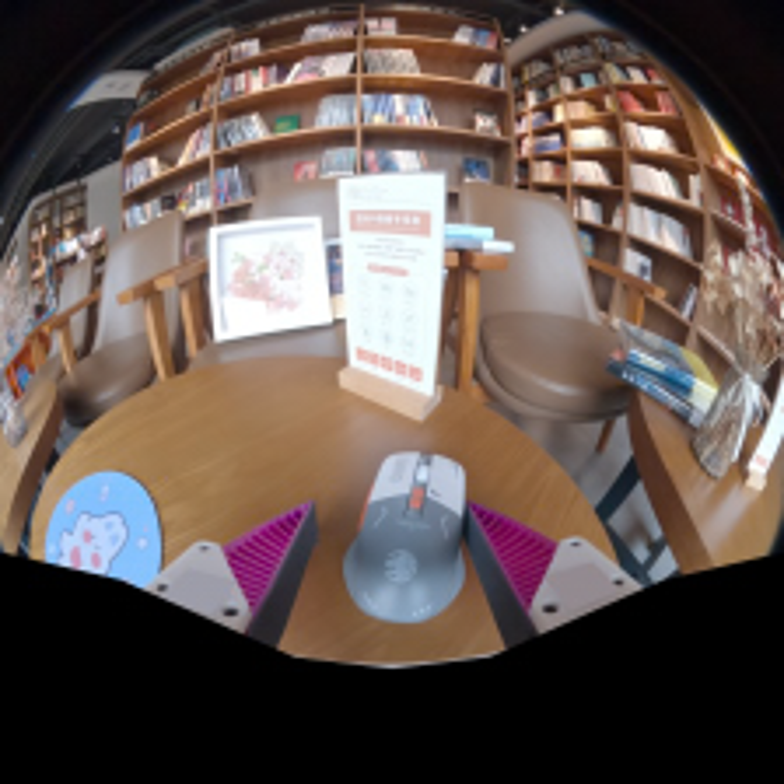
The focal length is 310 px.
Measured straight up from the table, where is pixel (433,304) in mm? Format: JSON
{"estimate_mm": 108}
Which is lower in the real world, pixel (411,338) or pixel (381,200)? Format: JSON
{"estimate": "pixel (411,338)"}
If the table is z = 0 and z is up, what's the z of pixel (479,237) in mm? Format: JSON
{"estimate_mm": 132}
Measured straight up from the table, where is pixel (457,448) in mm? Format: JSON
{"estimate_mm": 0}
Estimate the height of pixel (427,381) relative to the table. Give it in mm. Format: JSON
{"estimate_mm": 34}
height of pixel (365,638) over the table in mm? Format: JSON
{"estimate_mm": 0}
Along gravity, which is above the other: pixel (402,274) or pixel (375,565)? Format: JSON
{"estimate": "pixel (402,274)"}
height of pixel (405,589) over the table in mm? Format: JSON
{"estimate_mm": 35}
